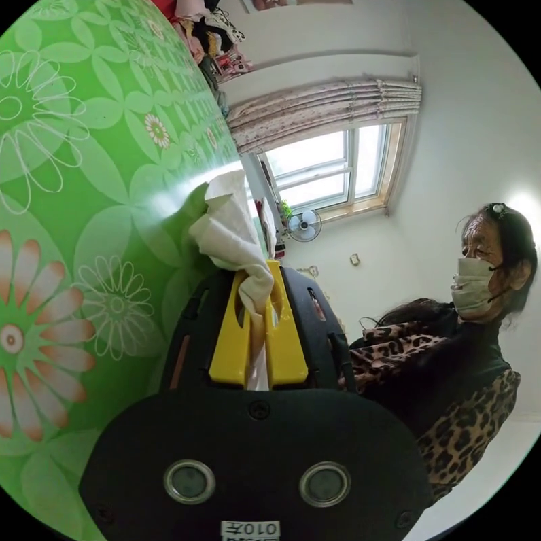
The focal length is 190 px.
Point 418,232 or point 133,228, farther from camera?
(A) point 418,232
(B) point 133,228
(A) point 418,232

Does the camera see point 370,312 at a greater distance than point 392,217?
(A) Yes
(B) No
(B) No

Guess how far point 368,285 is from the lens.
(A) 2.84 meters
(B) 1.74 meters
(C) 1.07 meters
(A) 2.84 meters

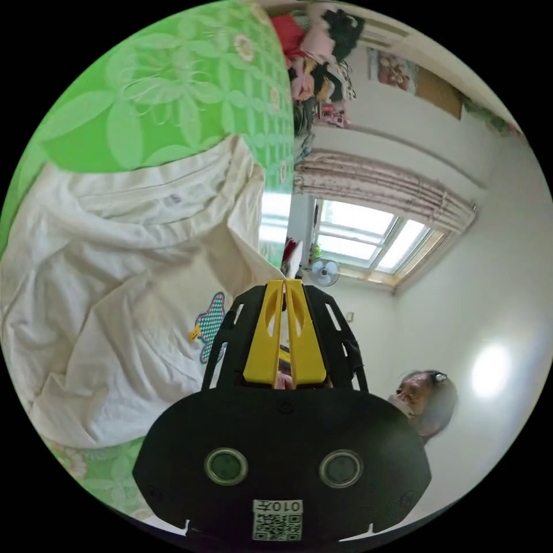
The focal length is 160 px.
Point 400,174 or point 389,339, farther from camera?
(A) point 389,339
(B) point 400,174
(A) point 389,339

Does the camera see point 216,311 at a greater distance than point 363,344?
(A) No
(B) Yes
(A) No

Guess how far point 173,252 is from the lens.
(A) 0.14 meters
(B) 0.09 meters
(A) 0.14 meters

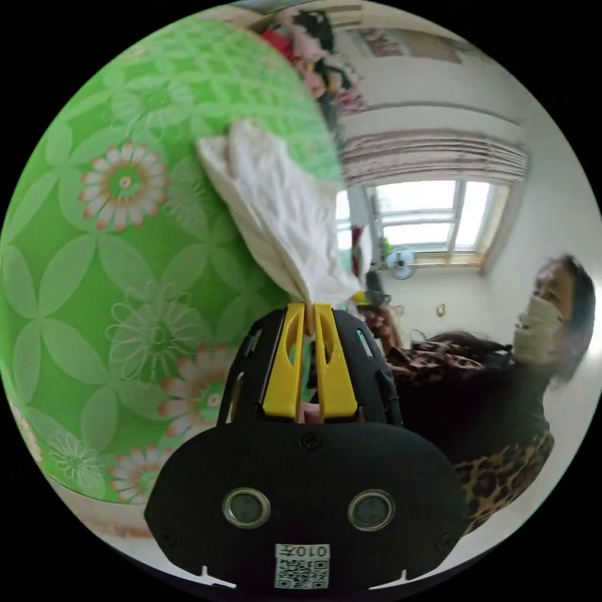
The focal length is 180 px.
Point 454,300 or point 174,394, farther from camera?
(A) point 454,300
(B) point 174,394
(A) point 454,300

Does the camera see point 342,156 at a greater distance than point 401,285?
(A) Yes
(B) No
(B) No

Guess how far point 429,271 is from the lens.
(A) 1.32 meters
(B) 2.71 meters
(B) 2.71 meters

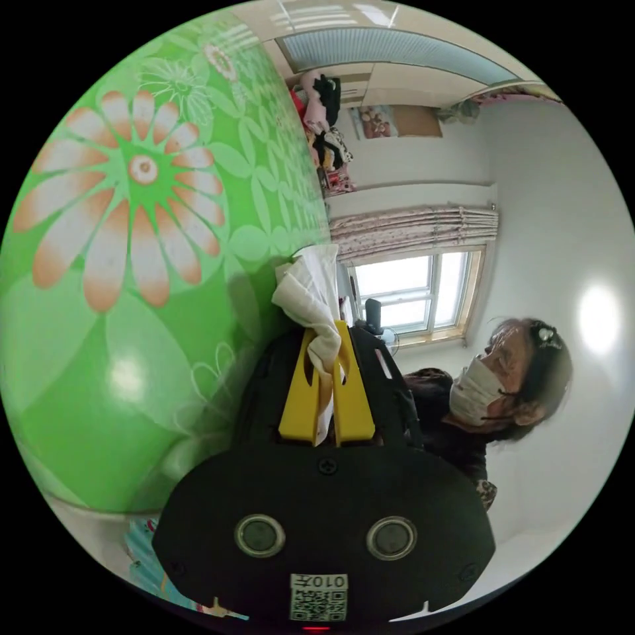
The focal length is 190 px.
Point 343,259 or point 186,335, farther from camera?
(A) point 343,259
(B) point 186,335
(A) point 343,259

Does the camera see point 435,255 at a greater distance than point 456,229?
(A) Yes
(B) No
(A) Yes

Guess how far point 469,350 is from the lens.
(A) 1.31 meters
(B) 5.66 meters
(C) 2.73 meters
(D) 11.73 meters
(C) 2.73 meters

